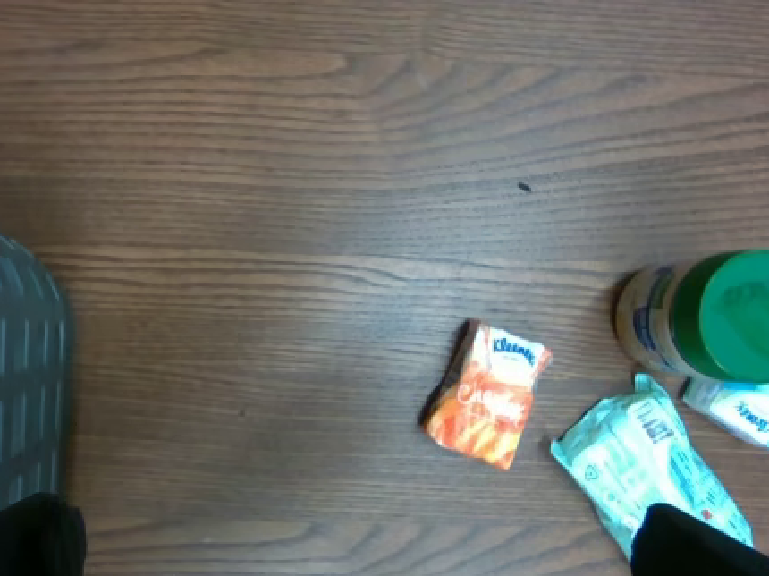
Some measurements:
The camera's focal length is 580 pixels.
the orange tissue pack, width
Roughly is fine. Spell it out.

Five centimetres

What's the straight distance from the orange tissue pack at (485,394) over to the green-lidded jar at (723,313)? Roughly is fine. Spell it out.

Twelve centimetres

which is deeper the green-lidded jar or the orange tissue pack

The orange tissue pack

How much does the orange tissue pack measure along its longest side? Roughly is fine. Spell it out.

Seven centimetres

